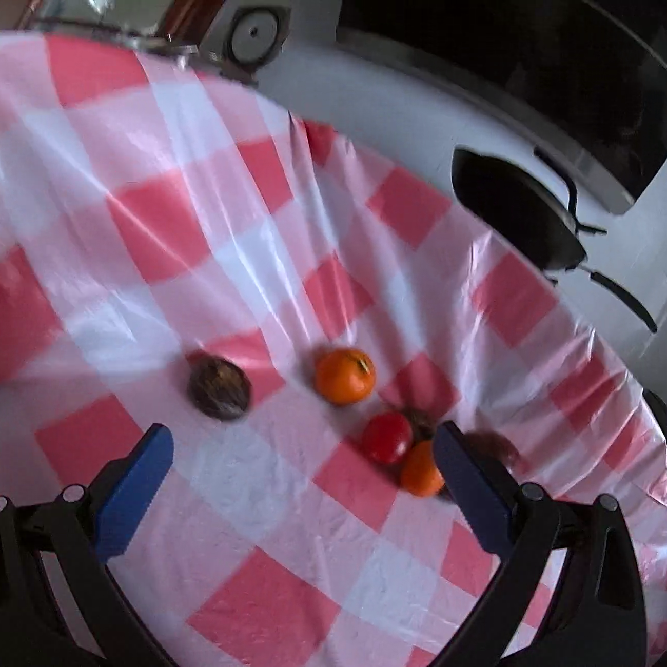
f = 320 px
> To tow the orange at (345,375) over to the small dark brown fruit at (219,389), which way should the robot drag it, left or right?
left
> Counting the orange at (345,375) and the small dark brown fruit at (219,389), how many lie further left in the image than the small dark brown fruit at (219,389): none or one?
none
